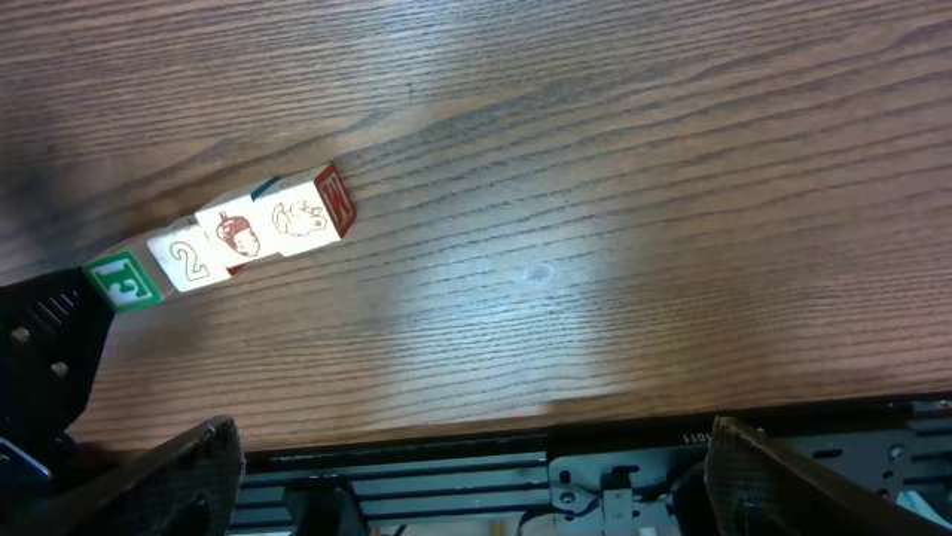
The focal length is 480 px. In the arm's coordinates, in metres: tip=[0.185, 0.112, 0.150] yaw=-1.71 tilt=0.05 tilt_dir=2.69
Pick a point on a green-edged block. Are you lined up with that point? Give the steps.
Green-edged block: pixel (116, 276)
Where the gripper would land: (479, 187)
Error right in the picture ≈ -0.172 m
Error up in the picture ≈ -0.035 m
Picture right, in the arm's axes = (cos(yaw), sin(yaw)) = (cos(-1.71), sin(-1.71)) = (-0.139, -0.990)
Picture up, in the arm's axes = (-sin(yaw), cos(yaw)) = (0.990, -0.139)
Move = error right · picture right + error up · picture up = -0.172 · (-0.139, -0.990) + (-0.035) · (0.990, -0.139) = (-0.011, 0.175) m
Target = tip + move = (0.185, 0.112) + (-0.011, 0.175) = (0.174, 0.287) m
Length of the move = √((-0.011)² + 0.175²) = 0.175 m
Lined up (within 0.02 m)? 0.175 ≥ 0.02, so no
